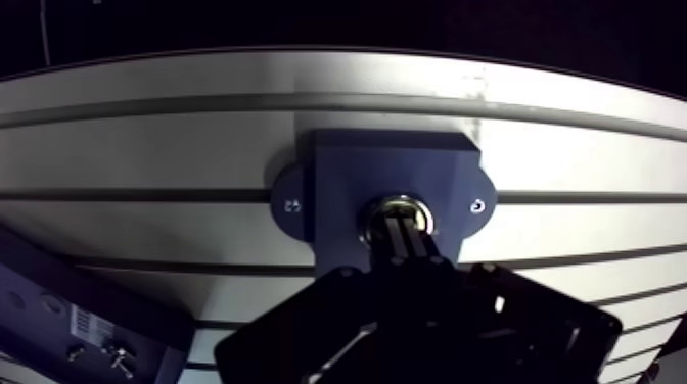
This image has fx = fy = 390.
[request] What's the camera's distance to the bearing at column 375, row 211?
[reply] 17.3 centimeters
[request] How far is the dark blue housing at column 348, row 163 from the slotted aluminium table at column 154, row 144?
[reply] 9.9 centimeters
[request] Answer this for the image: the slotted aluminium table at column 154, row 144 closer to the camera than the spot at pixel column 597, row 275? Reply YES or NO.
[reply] YES
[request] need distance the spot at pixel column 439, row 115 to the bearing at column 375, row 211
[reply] 5.8 centimeters
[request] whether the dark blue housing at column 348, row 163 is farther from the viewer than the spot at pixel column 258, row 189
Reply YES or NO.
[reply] NO
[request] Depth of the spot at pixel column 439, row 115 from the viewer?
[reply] 18.4 centimeters
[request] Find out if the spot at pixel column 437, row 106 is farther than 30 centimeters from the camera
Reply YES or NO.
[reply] NO
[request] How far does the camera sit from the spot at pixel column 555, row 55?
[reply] 17.1 centimeters
